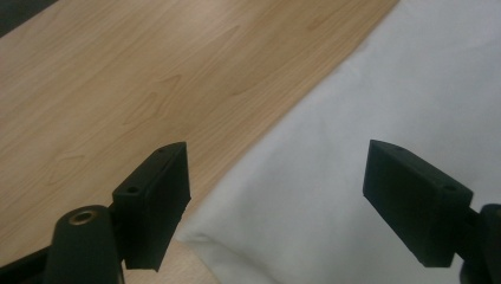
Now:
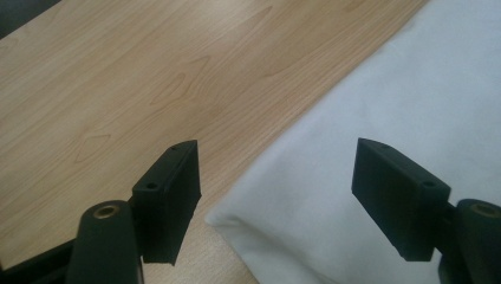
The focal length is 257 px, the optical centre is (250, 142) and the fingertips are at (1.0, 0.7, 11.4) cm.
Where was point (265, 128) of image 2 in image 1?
[233, 145]
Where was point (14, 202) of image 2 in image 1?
out of view
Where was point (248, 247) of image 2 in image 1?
[218, 261]
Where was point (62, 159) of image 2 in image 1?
[35, 181]
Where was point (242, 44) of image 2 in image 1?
[212, 63]
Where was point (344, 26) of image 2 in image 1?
[306, 45]
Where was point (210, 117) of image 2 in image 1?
[181, 136]
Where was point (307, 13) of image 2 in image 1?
[272, 32]
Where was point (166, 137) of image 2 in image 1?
[138, 156]
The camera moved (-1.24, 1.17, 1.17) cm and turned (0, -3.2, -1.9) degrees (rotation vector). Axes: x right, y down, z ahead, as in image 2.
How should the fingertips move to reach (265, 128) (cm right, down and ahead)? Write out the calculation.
Match in image 1: (233, 145)
Lens distortion: small
With the camera's turn undone = (233, 145) rotated by (0, 3.2, 1.9) degrees = (247, 145)
Disparity in x = 247 - 265 = -18 px
Pixels from centre = 247 - 250 = -3 px
Depth = (focal length * move right - pixels from centre * move ahead) / disparity = (257 * (-1.24) - (-3) * 1.17) / (-18) = (-318.68 - (-3.51)) / (-18) = -315.17 / (-18) = 17.5 cm
Right of the camera = (x - centre x) * depth / focal length = (265 - 250) * 17.5 / 257 = 1.0 cm
Down from the camera = (y - centre y) * depth / focal length = (128 - 142) * 17.5 / 257 = -1.0 cm
From the fingertips = (right, down, depth) - fingertips = (1.0, -1.0, 17.5) - (1.0, 0.7, 11.4) = (0.0, -1.7, 6.1) cm
Between the fingers? no
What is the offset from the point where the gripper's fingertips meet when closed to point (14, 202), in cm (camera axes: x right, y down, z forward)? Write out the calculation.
Match in image 1: out of view, so can't triangulate
Depth ~ 18.1 cm
Right of the camera ~ -16.8 cm
Down from the camera ~ 4.3 cm
From the fingertips = (right, down, depth) - fingertips = (-16.8, 4.3, 18.1) - (1.0, 0.7, 11.4) = (-17.8, 3.6, 6.7) cm
Between the fingers? no
